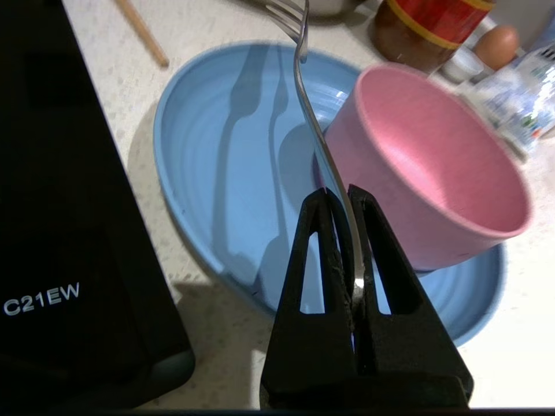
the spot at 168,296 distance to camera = 141 millimeters.
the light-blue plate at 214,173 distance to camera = 189 millimeters.
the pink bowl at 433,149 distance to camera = 245 millimeters.
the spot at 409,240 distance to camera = 172 millimeters.
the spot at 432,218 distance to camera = 157 millimeters.
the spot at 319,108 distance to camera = 256 millimeters.
